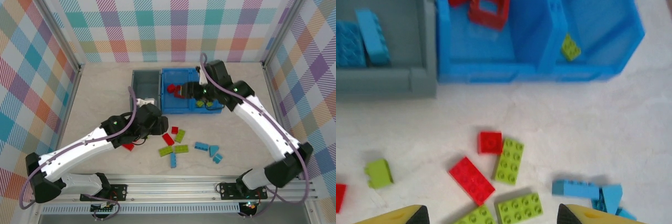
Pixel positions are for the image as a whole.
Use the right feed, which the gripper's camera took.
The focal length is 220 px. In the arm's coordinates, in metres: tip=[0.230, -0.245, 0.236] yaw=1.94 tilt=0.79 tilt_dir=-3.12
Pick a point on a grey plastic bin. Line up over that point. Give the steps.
Grey plastic bin: at (379, 89)
Going straight down, the gripper lands at: (439, 202)
Gap right in the image ≈ -0.083 m
Gap up in the image ≈ 0.129 m
Image right, in the arm's axes = (cos(yaw), sin(yaw)) = (cos(1.94), sin(1.94)) = (-0.361, 0.933)
Image up, in the arm's axes = (-sin(yaw), cos(yaw)) = (-0.933, -0.361)
Move = gap right · image right + gap up · image up = -0.083 · (-0.361, 0.933) + 0.129 · (-0.933, -0.361) = (-0.090, -0.124) m
Target = tip + move = (0.230, -0.245) + (-0.090, -0.124) = (0.140, -0.369) m
Length of the move = √((-0.090)² + (-0.124)²) = 0.153 m
Lined up to begin with (within 0.02 m)? 0.153 ≥ 0.02, so no
